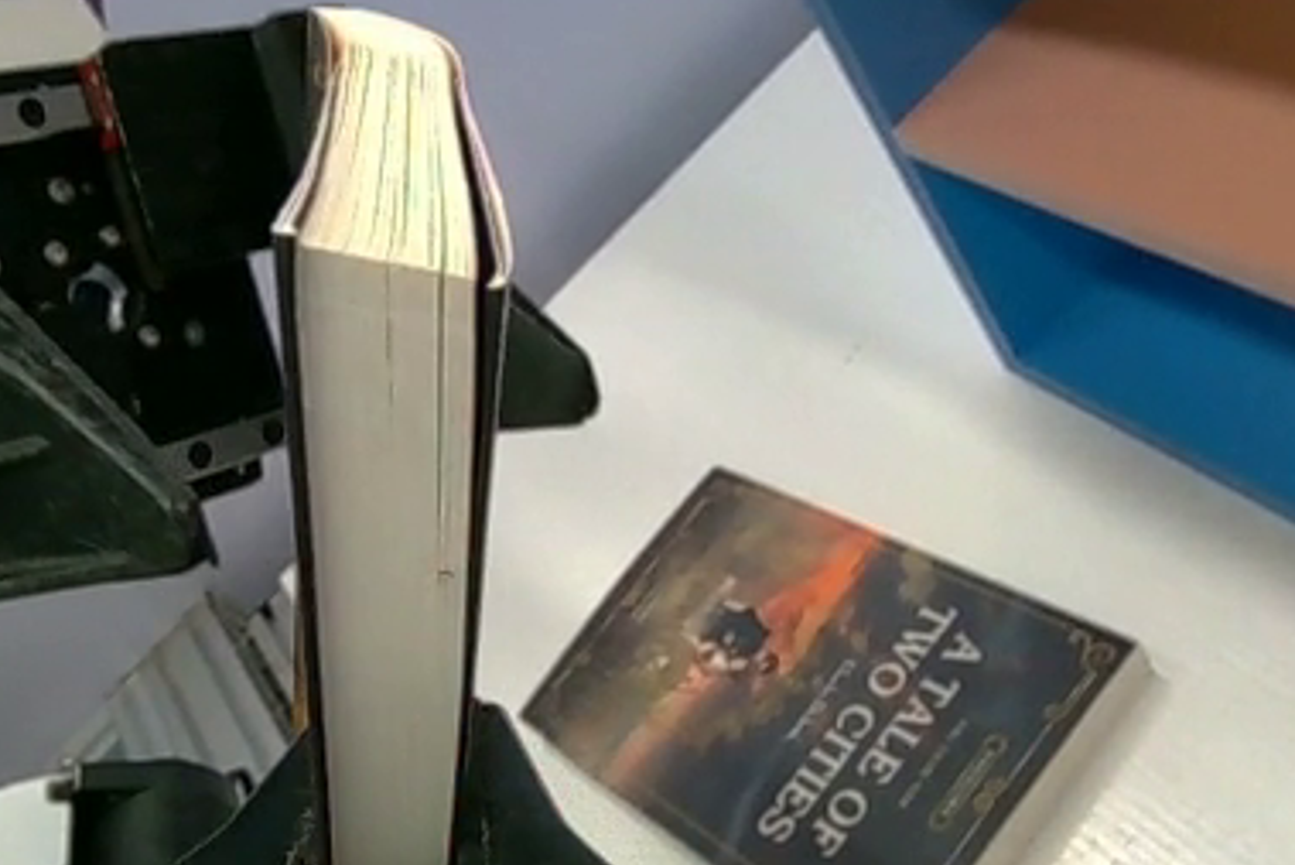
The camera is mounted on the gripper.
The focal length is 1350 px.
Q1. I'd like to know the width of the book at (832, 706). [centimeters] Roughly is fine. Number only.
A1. 14

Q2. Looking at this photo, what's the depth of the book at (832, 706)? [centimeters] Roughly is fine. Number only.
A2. 50

